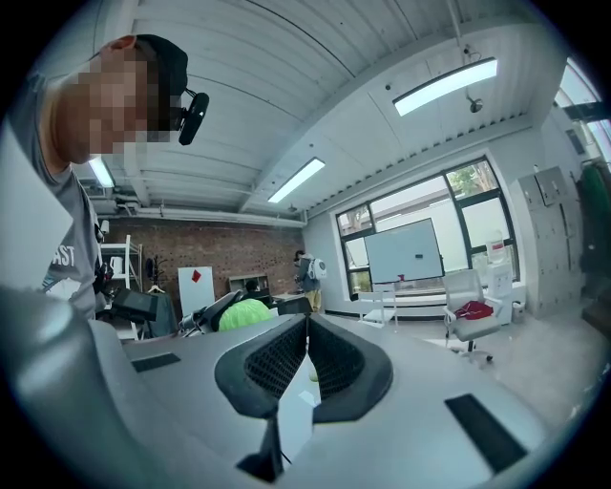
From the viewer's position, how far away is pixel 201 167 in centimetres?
164.4

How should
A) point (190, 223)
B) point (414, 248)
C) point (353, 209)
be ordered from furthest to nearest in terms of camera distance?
point (353, 209), point (190, 223), point (414, 248)

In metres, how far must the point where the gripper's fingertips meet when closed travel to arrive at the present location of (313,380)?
0.66

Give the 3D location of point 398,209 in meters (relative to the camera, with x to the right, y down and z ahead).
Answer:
(1.890, -0.742, 2.608)

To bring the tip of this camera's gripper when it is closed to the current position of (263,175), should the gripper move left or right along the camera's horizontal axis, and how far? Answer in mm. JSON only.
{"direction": "left", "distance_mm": 641}

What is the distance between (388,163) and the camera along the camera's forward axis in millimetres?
2185

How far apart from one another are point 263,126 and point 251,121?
0.457 feet

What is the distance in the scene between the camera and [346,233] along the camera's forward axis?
3.57 m

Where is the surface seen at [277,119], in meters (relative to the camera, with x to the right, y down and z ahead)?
(-0.304, -1.346, 1.238)

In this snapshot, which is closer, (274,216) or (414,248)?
(414,248)

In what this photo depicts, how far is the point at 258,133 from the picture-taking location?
1.36 metres

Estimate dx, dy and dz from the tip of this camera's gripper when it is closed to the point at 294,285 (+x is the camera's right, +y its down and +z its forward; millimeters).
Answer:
(-295, 992, 3668)

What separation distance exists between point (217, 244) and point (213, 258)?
28.8cm

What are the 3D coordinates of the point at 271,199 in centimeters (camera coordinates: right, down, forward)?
(-56.4, -77.4, 228.6)

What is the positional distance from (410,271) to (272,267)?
287.1 centimetres

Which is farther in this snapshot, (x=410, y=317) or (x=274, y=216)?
(x=274, y=216)

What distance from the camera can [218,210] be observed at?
9.584 feet

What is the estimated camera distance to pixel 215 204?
8.950ft

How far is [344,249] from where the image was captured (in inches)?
140.77

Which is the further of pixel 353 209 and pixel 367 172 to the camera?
pixel 353 209

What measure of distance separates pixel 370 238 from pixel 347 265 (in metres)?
1.25

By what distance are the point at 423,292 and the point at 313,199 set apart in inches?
120.19

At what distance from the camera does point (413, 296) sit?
233.4 cm

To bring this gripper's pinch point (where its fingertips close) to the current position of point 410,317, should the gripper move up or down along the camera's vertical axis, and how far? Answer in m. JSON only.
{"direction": "down", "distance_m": 1.219}

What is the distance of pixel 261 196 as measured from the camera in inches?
109.26

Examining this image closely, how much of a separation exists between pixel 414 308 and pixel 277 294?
2.89 meters

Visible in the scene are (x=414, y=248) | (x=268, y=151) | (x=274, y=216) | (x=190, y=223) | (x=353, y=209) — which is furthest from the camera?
(x=274, y=216)
